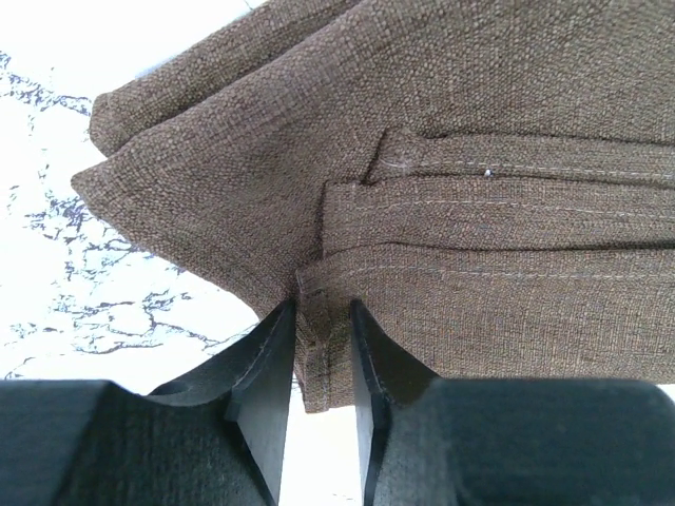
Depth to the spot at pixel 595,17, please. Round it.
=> 10 cm
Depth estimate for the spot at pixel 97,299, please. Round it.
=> 16 cm
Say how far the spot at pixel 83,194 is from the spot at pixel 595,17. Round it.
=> 13 cm
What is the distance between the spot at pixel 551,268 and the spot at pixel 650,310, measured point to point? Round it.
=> 4 cm
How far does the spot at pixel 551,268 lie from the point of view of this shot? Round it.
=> 14 cm
